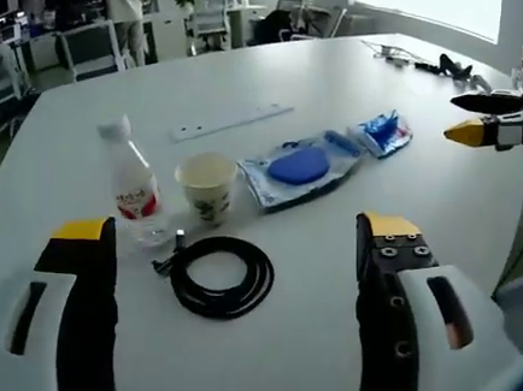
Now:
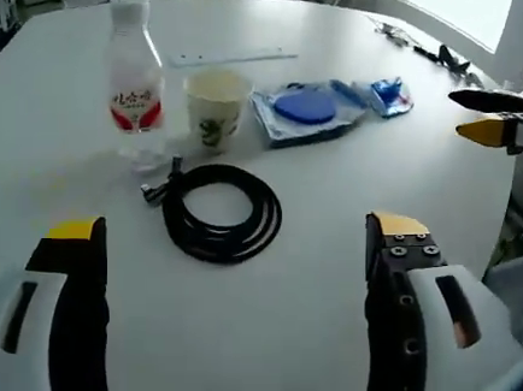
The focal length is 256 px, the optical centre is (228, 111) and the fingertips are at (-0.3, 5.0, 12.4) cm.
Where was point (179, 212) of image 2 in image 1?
[183, 280]
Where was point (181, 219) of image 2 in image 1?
[186, 286]
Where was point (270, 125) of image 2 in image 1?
[263, 192]
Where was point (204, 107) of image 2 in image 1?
[195, 192]
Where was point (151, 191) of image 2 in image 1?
[159, 265]
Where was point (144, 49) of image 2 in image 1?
[132, 158]
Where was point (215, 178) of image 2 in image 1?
[213, 248]
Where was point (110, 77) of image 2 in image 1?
[111, 176]
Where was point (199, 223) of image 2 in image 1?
[201, 288]
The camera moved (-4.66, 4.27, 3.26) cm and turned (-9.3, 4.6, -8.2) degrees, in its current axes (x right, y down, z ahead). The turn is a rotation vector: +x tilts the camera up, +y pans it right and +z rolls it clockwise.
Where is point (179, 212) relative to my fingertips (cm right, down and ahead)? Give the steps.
Same point in image 1: (183, 280)
Lens distortion: too large to triangulate
Estimated depth ≈ 21.9 cm
Right of the camera ≈ -4.5 cm
Down from the camera ≈ 9.3 cm
Offset = (right, down, depth) - fingertips = (-4.5, 9.3, 21.9) - (-0.3, 5.0, 12.4) = (-4.2, 4.3, 9.5) cm
Would the fingertips close on that exact spot? no
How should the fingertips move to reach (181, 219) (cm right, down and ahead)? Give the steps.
Same point in image 1: (186, 286)
Lens distortion: too large to triangulate
Estimated depth ≈ 21.4 cm
Right of the camera ≈ -4.3 cm
Down from the camera ≈ 9.8 cm
Offset = (right, down, depth) - fingertips = (-4.3, 9.8, 21.4) - (-0.3, 5.0, 12.4) = (-4.0, 4.8, 9.0) cm
Would the fingertips close on that exact spot? no
